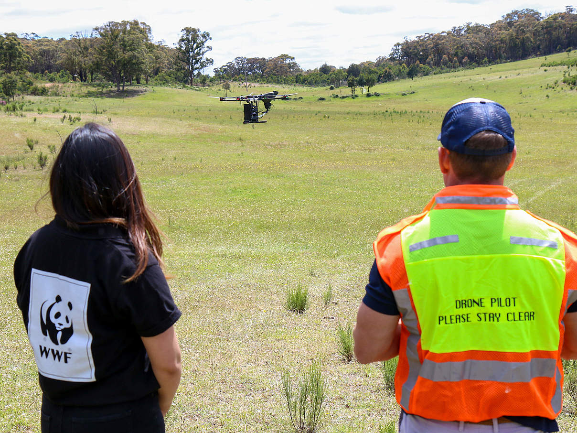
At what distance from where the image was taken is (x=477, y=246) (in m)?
1.72

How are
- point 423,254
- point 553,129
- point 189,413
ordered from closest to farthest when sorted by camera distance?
point 423,254 < point 189,413 < point 553,129

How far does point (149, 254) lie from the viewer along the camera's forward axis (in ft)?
6.16

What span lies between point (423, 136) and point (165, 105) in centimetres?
2700

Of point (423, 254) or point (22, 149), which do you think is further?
point (22, 149)

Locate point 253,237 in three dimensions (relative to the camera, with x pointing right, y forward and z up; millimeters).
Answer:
(-841, 12188, -516)

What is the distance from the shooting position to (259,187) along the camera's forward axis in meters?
18.2

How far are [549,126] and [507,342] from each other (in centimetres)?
3708

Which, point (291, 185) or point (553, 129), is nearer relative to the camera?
point (291, 185)

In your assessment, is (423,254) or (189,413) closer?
(423,254)

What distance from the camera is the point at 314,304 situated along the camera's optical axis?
7145mm

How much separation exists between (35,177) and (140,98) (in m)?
40.3

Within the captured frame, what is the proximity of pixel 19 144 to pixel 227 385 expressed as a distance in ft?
70.2

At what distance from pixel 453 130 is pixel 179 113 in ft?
134

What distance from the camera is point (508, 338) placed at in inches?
67.9

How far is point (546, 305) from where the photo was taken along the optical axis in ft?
5.67

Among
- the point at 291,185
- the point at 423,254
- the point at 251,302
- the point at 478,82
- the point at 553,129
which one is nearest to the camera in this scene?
the point at 423,254

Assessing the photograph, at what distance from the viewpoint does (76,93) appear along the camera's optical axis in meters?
57.9

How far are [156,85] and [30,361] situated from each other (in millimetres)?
73017

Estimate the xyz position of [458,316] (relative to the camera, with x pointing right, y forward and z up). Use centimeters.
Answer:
(59, 172, -34)

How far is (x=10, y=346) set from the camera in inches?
214

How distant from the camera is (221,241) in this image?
1187cm

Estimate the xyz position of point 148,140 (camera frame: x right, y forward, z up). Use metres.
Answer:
(-7.36, 26.42, 4.01)
